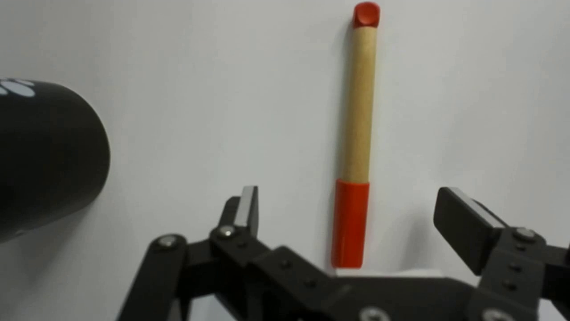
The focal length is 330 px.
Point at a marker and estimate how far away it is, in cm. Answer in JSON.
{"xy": [362, 107], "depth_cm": 17.1}
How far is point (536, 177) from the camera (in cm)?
17.2
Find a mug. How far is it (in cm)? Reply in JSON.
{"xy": [49, 156], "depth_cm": 16.2}
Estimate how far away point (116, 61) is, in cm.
20.2
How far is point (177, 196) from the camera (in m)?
0.206
